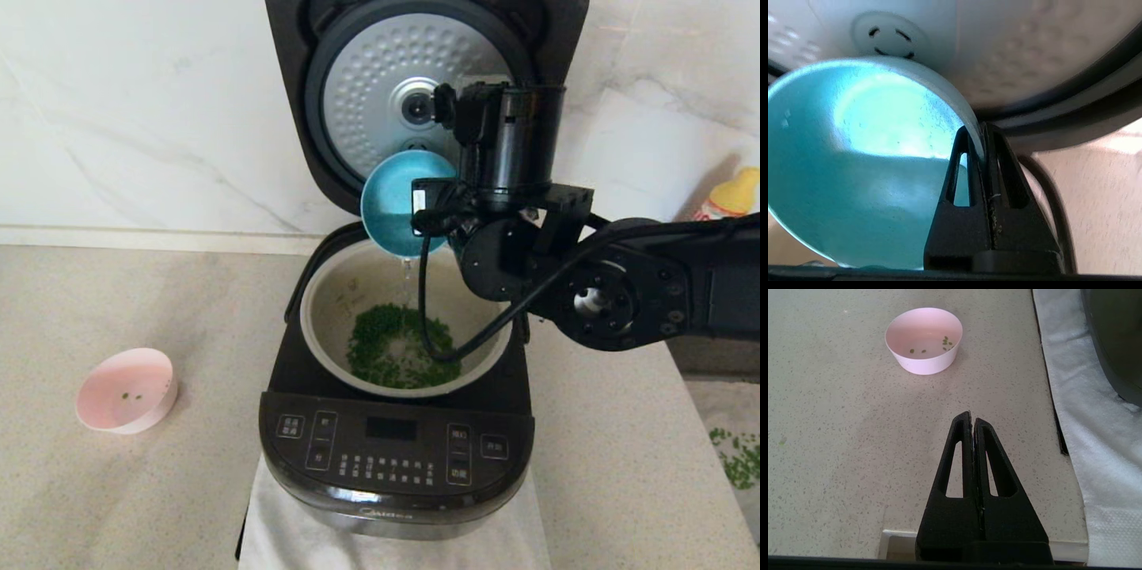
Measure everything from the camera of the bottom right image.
Q1. Which of these is closer to the viewer: point column 1091, row 513 or the small pink bowl near column 925, row 362?
A1. point column 1091, row 513

Q2. Does the bench near column 812, row 425 lie farther from the camera than point column 784, row 524? (Y/N)
A2. Y.

Q3. Say whether point column 817, row 454 sits closer to the lens than point column 945, row 343 does. (Y/N)
A3. Y.

Q4. Estimate how far from the lens point column 811, row 414 is. Answer in inches. Leave out the unit.
A4. 14.9

